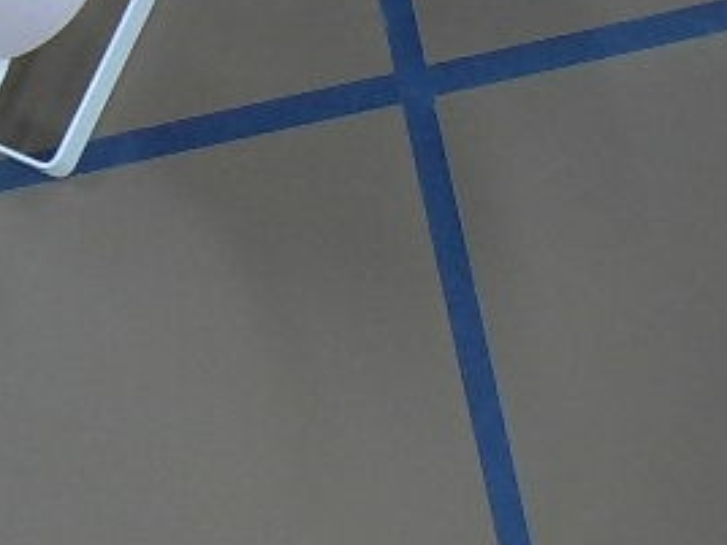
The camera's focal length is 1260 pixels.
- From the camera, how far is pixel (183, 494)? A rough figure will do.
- about 39 centimetres
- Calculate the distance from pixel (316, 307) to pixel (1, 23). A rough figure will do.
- about 13 centimetres
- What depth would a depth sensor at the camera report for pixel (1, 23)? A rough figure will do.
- about 31 centimetres
